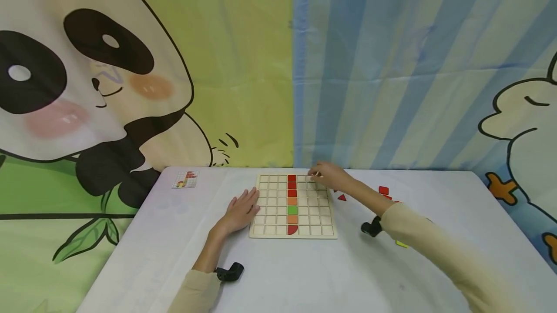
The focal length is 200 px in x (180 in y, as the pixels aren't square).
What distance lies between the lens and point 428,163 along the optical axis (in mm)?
651

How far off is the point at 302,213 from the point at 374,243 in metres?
0.188

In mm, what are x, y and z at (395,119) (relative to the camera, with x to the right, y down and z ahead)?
(287, -104, 511)

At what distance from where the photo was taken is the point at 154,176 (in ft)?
2.131

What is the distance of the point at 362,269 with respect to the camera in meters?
0.451

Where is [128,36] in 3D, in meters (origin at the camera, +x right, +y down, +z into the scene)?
(-0.290, -0.254, 0.388)

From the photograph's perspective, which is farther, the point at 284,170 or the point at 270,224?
the point at 284,170

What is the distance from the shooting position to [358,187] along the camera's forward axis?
1.483 feet

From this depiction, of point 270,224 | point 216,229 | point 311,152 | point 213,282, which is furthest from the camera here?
point 311,152

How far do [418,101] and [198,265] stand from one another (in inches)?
24.67

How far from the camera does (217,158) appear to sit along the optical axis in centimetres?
64.8

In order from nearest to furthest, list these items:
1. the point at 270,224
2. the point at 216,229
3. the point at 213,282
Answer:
the point at 213,282, the point at 216,229, the point at 270,224

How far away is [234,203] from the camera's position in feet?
1.857

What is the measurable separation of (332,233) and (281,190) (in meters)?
0.187

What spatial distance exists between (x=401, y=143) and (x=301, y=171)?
30.1 cm

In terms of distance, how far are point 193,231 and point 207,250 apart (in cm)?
12.0

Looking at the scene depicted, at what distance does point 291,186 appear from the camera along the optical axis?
609 mm

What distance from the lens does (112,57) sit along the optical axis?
430 mm

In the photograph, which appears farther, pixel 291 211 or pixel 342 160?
pixel 342 160

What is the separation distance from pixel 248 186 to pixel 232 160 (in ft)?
0.356

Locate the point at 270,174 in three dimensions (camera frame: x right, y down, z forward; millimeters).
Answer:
(-32, 60, 645)

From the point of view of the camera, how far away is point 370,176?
2.097ft

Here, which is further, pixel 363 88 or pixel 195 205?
pixel 195 205
